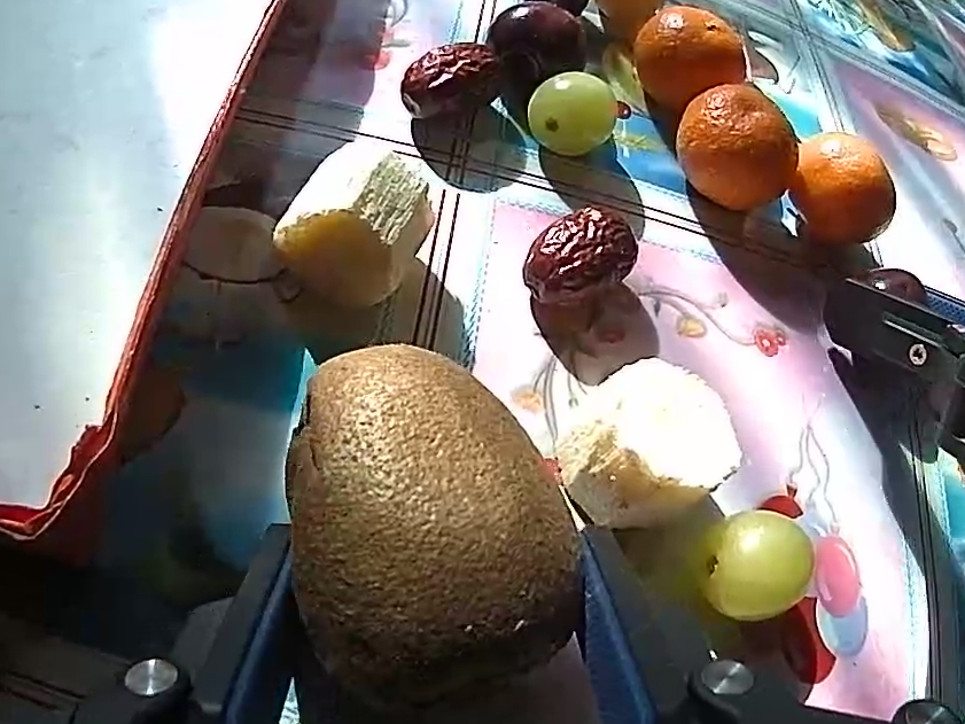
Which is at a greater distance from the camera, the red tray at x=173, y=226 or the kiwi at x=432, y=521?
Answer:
red tray
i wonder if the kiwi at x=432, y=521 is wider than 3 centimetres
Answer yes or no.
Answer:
yes
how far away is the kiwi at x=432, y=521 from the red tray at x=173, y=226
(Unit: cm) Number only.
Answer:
7
